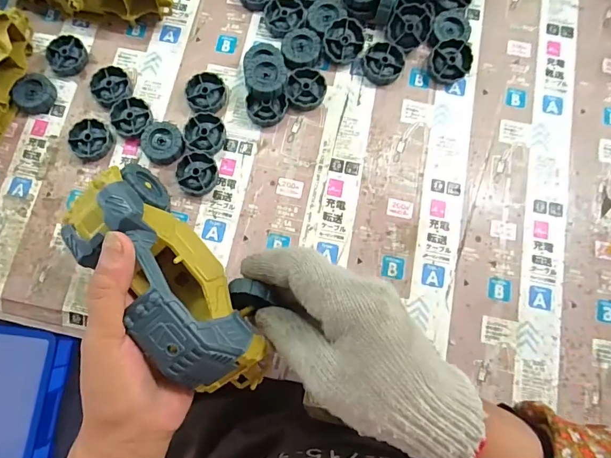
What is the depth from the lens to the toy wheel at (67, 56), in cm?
41.6
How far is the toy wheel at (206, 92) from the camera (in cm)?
40.0
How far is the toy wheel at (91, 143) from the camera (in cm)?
39.4
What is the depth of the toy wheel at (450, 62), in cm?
39.7
